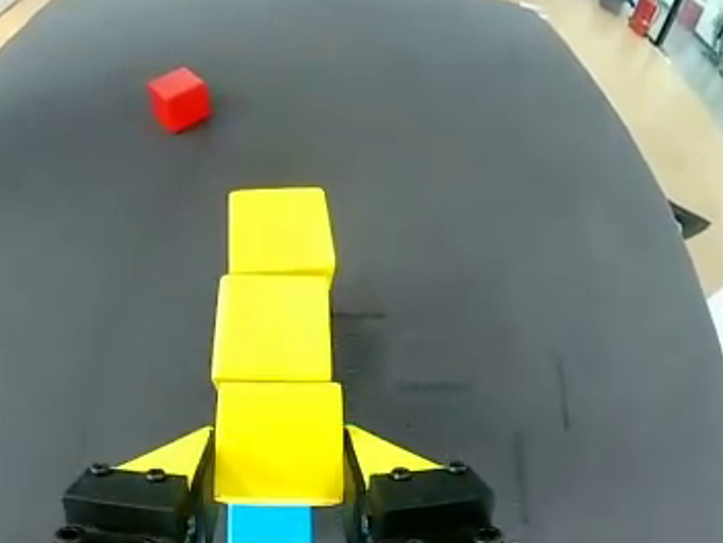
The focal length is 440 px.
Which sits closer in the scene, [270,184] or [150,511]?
[150,511]

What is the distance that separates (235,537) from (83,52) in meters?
0.414

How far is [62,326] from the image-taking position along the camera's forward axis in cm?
18.0

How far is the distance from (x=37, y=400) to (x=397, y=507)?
181 mm

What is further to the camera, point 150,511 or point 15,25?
point 15,25

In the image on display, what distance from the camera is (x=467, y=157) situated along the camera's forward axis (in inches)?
11.62

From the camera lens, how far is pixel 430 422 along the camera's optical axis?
19.2cm

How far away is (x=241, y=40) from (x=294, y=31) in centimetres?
5.1

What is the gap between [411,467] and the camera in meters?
0.093

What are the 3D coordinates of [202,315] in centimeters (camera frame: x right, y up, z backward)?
(-7.7, -2.2, -20.0)

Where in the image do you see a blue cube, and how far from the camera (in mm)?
[272,521], 131 mm

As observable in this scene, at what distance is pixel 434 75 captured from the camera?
349 mm

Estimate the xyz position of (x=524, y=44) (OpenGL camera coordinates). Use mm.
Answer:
(200, 261, -433)

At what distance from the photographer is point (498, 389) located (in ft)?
0.679

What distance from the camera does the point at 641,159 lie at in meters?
0.356

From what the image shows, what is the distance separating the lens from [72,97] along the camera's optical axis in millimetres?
272

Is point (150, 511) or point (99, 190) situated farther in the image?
point (99, 190)

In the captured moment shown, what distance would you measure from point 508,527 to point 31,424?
0.755 ft
